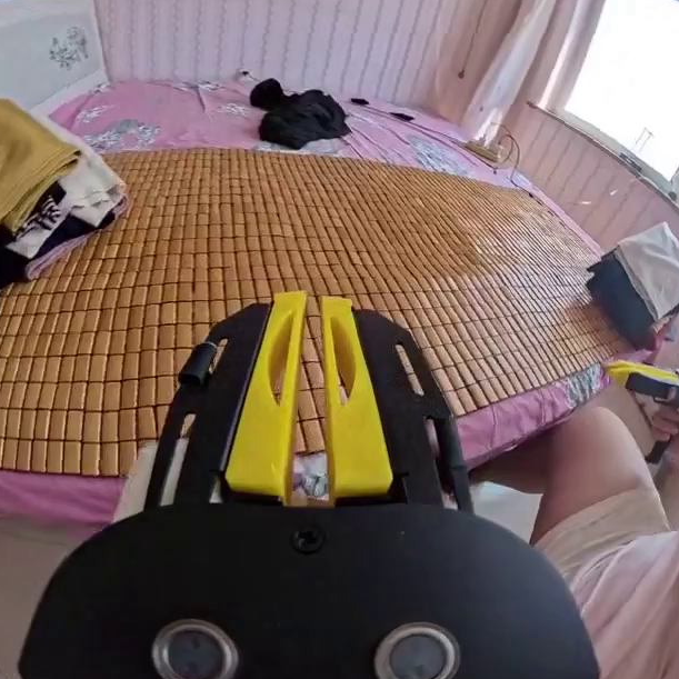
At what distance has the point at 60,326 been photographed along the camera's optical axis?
33.0 cm

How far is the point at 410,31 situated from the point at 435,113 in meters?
0.591

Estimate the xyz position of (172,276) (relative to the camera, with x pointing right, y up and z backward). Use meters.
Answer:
(-0.256, 0.092, -0.432)

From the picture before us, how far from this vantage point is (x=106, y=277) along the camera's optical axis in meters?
0.398

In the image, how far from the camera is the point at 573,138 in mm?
1366

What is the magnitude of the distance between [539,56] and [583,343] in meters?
2.166

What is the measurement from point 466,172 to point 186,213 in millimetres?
1088

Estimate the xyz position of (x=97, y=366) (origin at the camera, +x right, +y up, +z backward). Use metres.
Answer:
(-0.300, -0.043, -0.321)

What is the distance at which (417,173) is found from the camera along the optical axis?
92.8cm

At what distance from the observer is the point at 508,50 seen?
1333 millimetres

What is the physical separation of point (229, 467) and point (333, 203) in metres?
0.695

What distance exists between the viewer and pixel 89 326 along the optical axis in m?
0.346

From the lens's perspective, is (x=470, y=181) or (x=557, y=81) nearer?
(x=470, y=181)

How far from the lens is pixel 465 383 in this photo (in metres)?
0.459

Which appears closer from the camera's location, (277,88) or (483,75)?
(277,88)

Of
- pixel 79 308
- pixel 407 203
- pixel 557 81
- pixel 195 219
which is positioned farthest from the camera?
pixel 557 81

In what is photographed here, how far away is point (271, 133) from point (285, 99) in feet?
1.290

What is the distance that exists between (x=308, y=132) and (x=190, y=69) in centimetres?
110.4

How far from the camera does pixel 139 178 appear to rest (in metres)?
0.565

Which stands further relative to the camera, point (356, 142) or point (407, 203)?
point (356, 142)

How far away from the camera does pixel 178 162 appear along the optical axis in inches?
25.21

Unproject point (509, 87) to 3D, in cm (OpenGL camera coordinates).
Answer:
(122.6, 167.4, -152.2)

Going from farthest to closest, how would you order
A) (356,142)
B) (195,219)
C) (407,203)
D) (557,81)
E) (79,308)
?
(557,81) > (356,142) > (407,203) > (195,219) > (79,308)
